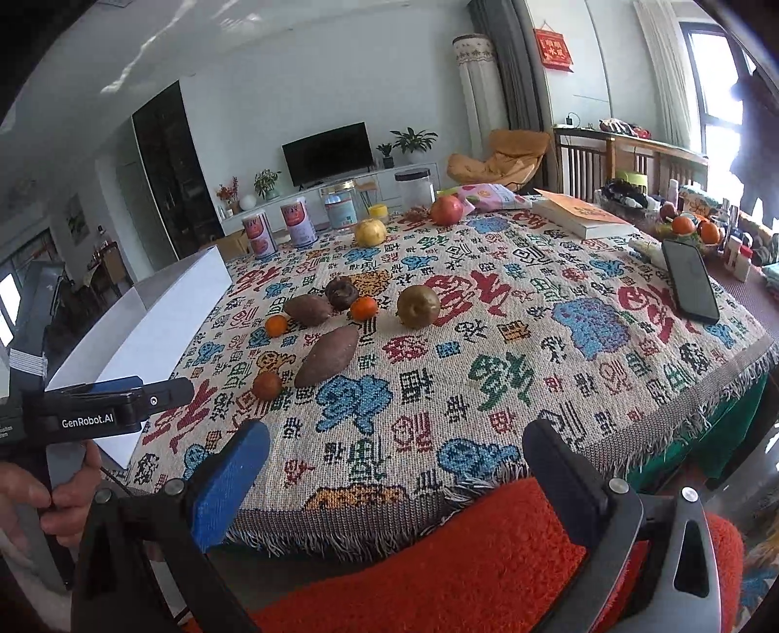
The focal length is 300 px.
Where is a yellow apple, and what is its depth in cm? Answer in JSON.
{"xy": [369, 232], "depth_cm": 55.2}
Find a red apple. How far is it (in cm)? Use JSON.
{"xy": [447, 210], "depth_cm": 56.8}
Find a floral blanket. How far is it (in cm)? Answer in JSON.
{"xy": [561, 328], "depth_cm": 28.5}
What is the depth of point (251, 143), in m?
2.416
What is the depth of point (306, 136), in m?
2.454
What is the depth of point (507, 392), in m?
0.242
